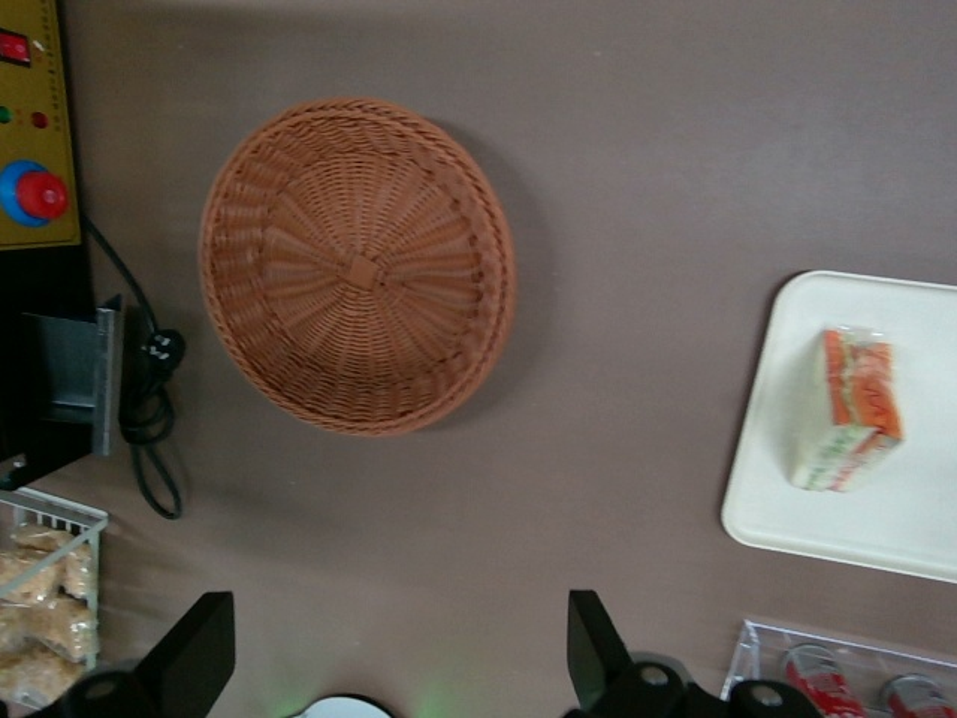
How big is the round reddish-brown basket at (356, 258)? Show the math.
True size: about 28.9 cm
Edge pixels: (358, 99), (358, 433)
Size in the image = 433 - 99 = 334 px
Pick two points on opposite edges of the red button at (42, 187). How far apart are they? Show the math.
True size: about 4.1 cm
Edge pixels: (42, 171), (42, 217)
Size in the image = 217 - 171 = 46 px
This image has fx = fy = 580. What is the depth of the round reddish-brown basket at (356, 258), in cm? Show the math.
Depth = focal length * true size / size in the image = 580 * 28.9 / 334 = 50.2 cm
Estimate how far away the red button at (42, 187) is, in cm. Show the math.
Depth = focal length * true size / size in the image = 580 * 4.1 / 46 = 51.7 cm
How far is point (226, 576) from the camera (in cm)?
69.1
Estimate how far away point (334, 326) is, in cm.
56.3
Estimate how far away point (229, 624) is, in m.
0.14
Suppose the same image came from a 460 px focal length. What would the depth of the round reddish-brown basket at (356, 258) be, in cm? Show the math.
Depth = focal length * true size / size in the image = 460 * 28.9 / 334 = 39.8 cm
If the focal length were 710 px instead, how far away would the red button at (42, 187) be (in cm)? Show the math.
Depth = focal length * true size / size in the image = 710 * 4.1 / 46 = 63.3 cm
